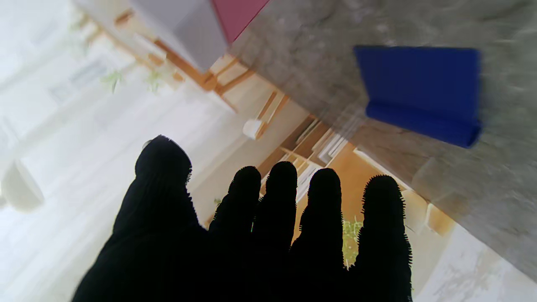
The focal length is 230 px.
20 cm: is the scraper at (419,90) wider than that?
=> No.
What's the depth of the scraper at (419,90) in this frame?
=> 22.0 cm.
